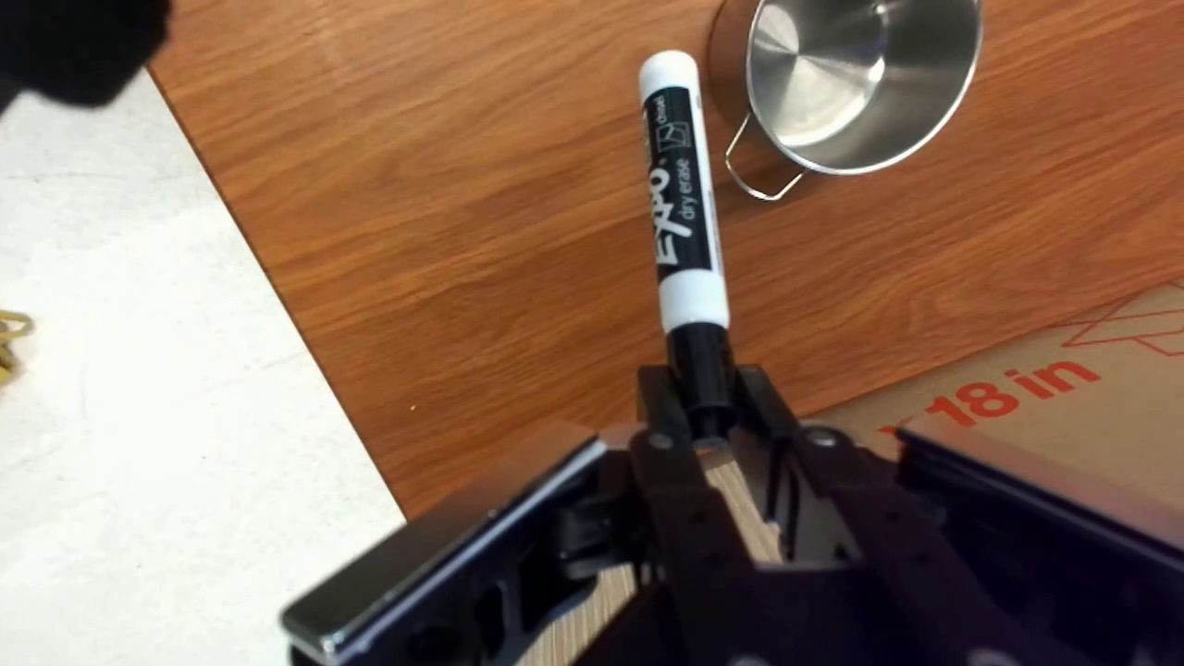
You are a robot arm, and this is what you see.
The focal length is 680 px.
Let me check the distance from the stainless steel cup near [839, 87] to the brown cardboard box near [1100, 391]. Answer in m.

Straight line: 0.193 metres.

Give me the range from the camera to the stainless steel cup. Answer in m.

0.332 metres.

